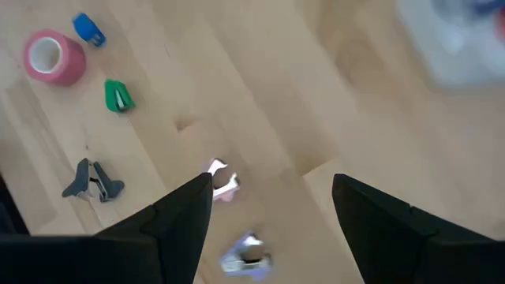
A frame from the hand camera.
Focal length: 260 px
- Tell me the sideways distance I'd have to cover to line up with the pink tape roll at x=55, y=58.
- 253 millimetres to the left.
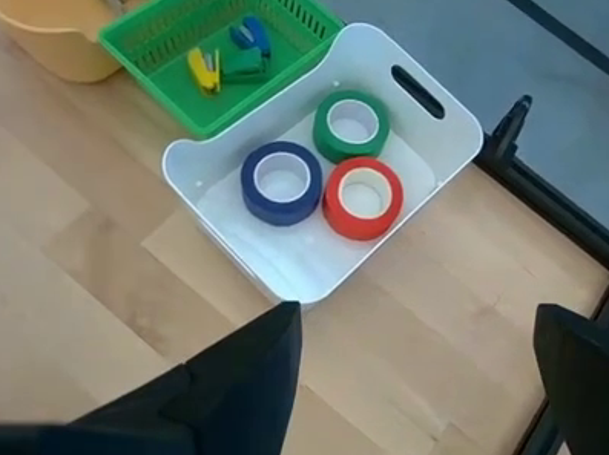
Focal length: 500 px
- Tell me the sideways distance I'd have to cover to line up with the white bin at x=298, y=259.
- 71 millimetres to the left.
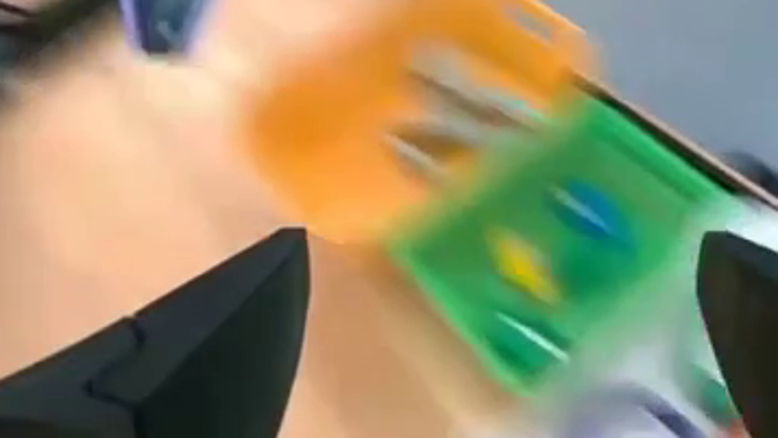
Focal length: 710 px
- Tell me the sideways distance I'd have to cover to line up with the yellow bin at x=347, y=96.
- 79 millimetres to the left.
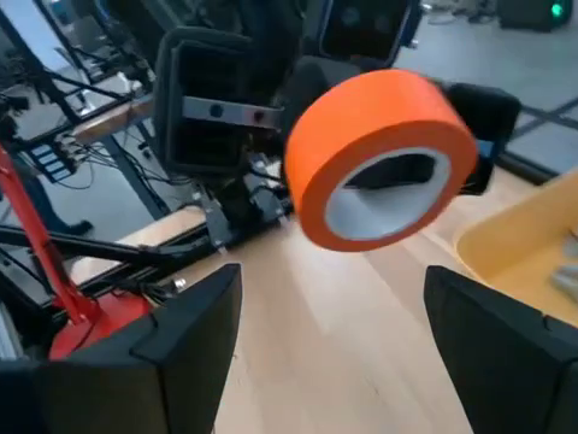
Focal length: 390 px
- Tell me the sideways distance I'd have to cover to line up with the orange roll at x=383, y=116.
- 13 millimetres to the right.
